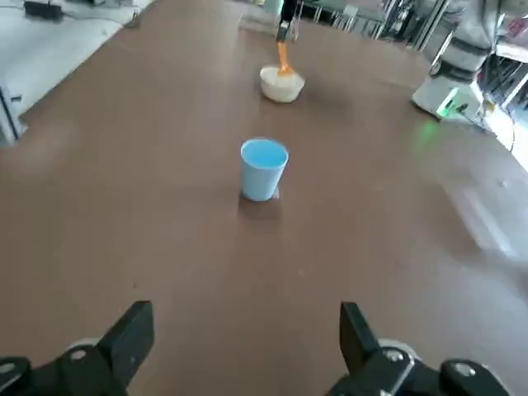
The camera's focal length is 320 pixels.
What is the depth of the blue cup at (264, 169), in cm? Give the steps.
Physical size ≈ 10.4 cm
Edge pixels: (264, 139), (264, 200)
Size in pixels = 200 - 139 = 61 px
Distance from the camera = focal length * physical size / size in pixels = 320 * 10.4 / 61 = 54.6 cm
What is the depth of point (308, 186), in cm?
61.1
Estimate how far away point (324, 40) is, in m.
1.294
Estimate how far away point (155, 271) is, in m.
0.419
